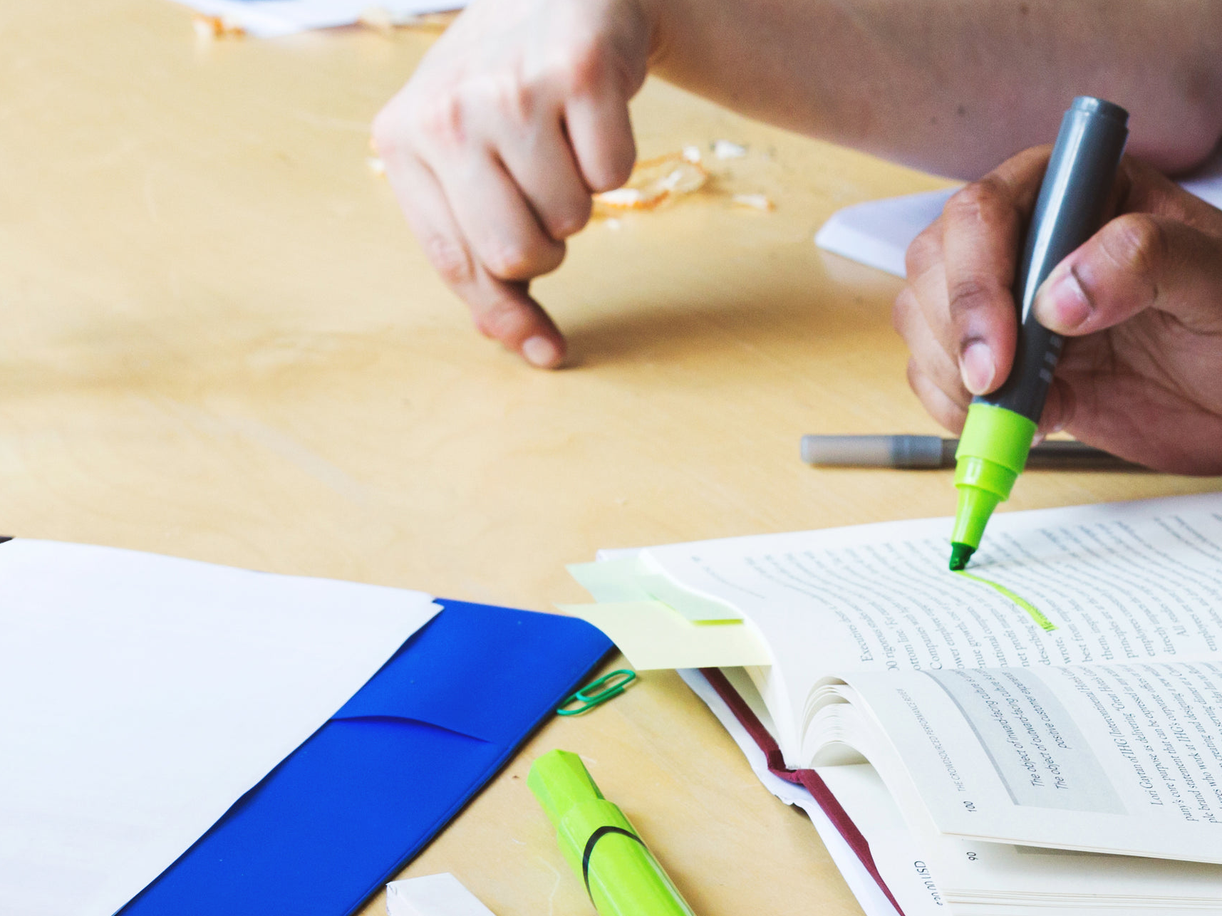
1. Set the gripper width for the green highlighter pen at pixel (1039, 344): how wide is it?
Around 1.6 centimeters.
